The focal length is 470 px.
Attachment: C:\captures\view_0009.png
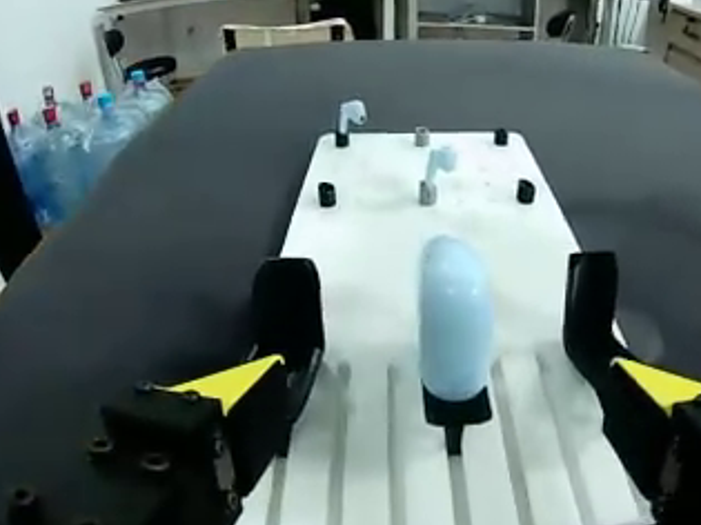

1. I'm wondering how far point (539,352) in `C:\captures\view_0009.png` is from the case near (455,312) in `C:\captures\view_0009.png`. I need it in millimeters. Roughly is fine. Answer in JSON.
{"value_mm": 69}
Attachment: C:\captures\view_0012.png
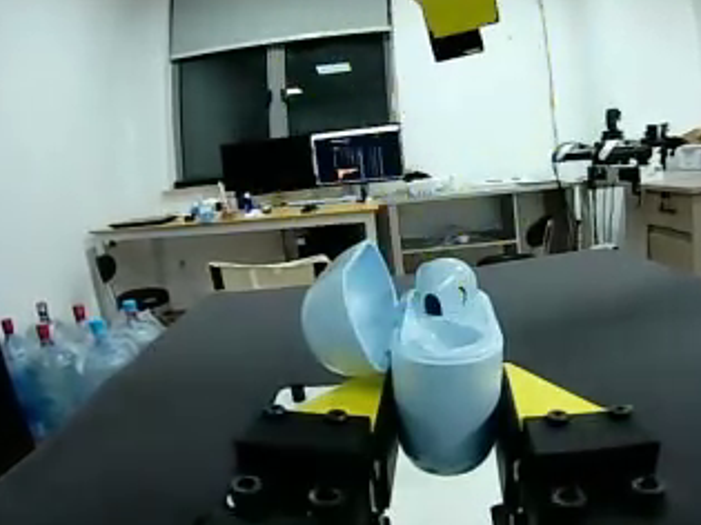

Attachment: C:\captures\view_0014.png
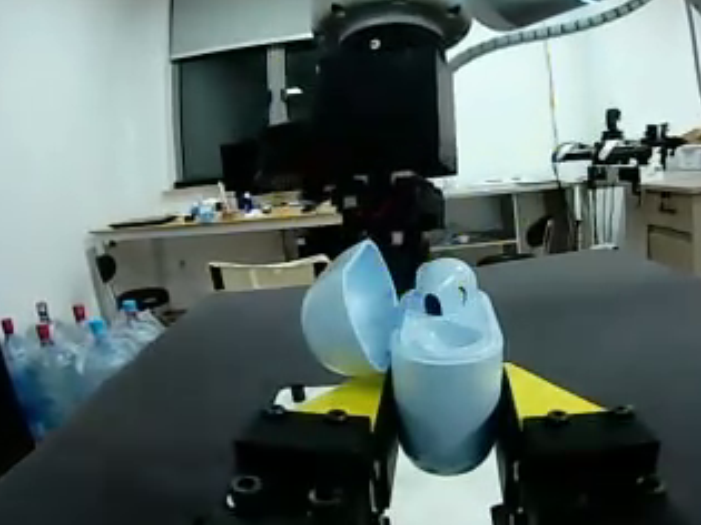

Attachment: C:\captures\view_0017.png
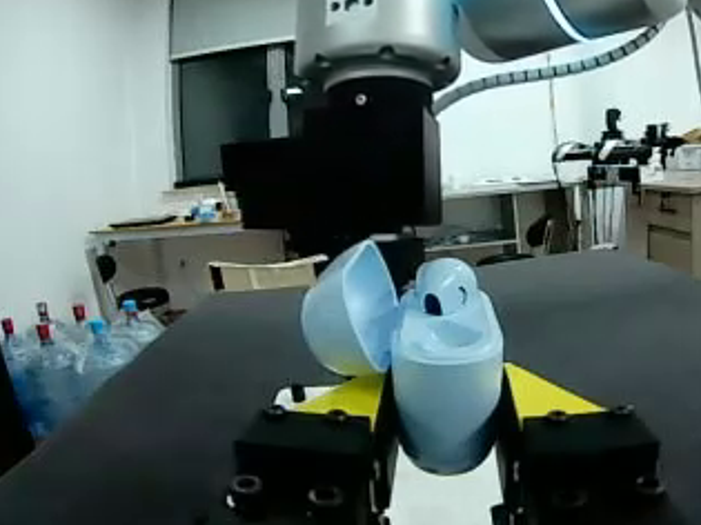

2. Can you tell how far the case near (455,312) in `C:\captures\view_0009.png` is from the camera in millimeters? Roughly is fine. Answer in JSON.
{"value_mm": 134}
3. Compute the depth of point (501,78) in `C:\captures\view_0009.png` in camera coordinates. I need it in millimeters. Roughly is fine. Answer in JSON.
{"value_mm": 479}
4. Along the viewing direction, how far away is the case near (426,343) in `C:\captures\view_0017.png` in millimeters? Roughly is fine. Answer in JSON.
{"value_mm": 110}
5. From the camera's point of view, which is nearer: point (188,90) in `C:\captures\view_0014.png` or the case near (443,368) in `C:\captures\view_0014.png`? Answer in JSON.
{"value": "case near (443,368) in `C:\\captures\\view_0014.png`"}
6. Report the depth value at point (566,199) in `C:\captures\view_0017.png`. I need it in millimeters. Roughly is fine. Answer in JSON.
{"value_mm": 2440}
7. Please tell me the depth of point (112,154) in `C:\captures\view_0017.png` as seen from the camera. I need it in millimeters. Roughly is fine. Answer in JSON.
{"value_mm": 2704}
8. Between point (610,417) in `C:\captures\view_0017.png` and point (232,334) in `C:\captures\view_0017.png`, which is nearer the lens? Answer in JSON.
{"value": "point (610,417) in `C:\\captures\\view_0017.png`"}
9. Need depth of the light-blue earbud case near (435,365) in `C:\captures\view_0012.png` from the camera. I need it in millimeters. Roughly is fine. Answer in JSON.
{"value_mm": 90}
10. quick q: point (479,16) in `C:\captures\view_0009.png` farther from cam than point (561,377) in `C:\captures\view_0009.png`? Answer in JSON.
{"value": true}
